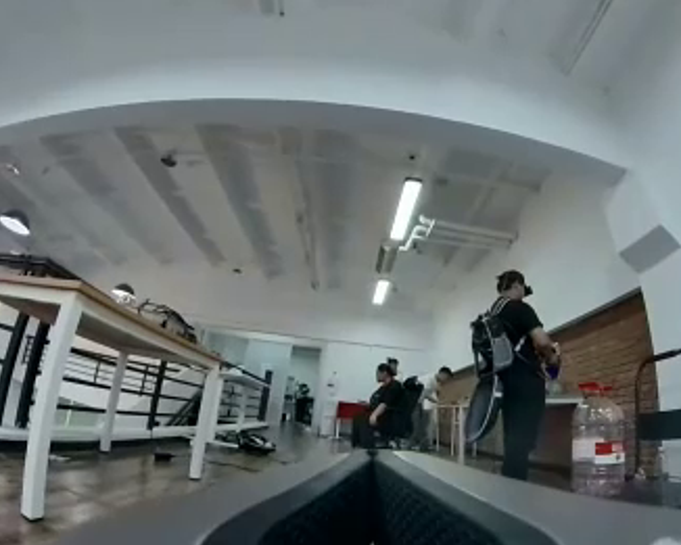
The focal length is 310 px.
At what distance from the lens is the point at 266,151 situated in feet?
48.801

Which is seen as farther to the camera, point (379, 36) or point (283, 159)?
point (283, 159)

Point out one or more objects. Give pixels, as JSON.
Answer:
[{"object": "white table", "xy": [63, 339]}, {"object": "standing person", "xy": [512, 372]}]

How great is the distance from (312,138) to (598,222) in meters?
11.659

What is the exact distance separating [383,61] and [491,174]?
733.8 cm

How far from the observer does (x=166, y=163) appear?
49.737ft

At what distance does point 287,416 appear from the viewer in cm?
2220.3

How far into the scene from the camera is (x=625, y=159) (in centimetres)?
706.2

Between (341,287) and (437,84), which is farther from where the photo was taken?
(341,287)

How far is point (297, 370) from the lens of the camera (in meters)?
23.350

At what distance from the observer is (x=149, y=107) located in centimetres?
781.4

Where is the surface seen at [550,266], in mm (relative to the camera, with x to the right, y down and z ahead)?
(8588, -412, 11433)

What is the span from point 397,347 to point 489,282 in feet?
32.161

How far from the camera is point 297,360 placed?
23.615 m

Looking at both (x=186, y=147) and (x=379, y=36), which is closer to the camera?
(x=379, y=36)

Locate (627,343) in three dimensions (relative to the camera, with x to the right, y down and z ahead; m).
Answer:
(8.682, 1.976, 7.236)

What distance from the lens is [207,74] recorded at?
790.7cm

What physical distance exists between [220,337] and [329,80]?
2106.8cm
